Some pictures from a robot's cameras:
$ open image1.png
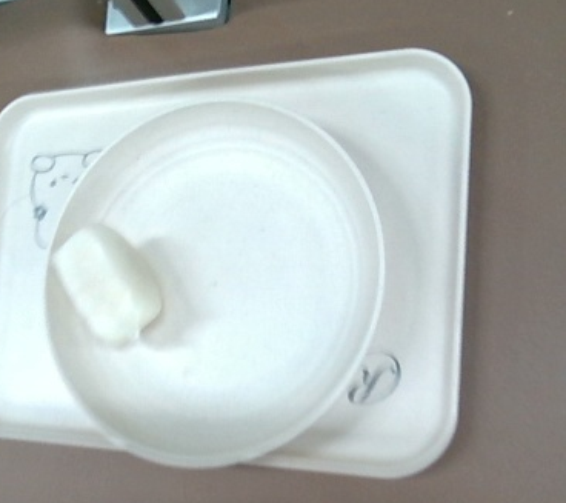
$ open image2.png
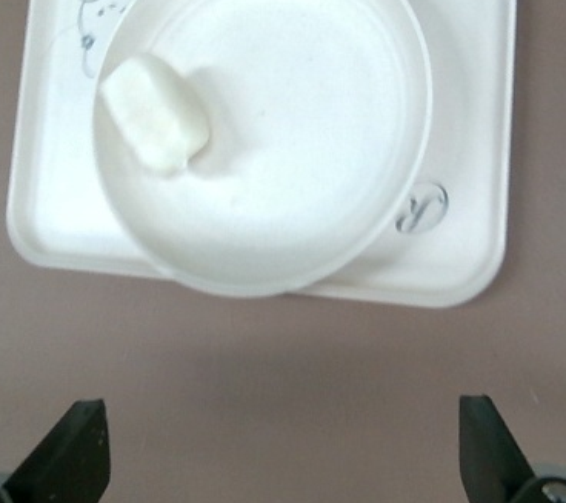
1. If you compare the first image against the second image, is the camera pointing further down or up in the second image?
down
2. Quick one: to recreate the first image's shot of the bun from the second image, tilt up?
yes
